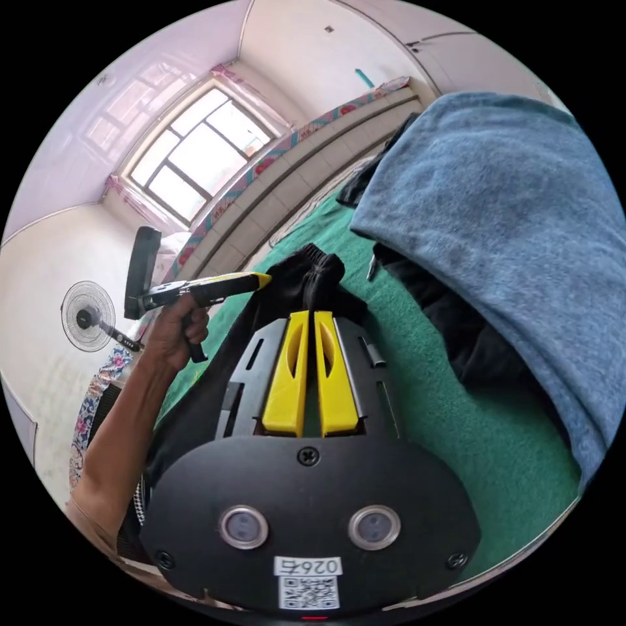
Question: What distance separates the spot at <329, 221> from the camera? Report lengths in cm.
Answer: 55.0 cm

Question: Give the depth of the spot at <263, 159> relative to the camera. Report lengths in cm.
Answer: 110.7 cm

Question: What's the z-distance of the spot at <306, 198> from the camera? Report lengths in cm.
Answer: 140.5 cm

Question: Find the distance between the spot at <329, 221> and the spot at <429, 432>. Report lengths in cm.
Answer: 60.0 cm

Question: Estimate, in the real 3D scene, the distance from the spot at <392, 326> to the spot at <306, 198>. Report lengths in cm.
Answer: 158.3 cm

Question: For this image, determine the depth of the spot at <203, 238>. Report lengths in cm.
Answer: 130.0 cm

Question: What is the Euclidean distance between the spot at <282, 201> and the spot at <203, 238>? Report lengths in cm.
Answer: 73.8 cm

